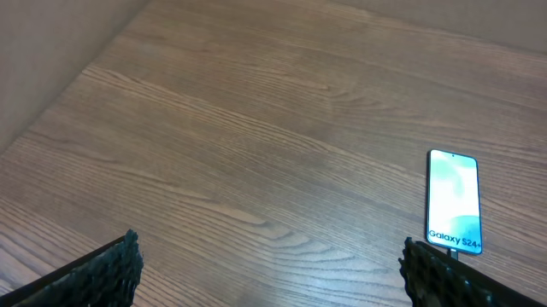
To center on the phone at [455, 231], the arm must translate right.
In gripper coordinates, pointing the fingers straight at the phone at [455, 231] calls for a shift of 263 millimetres to the right and 205 millimetres down.
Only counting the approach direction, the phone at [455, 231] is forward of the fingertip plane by 239 millimetres.
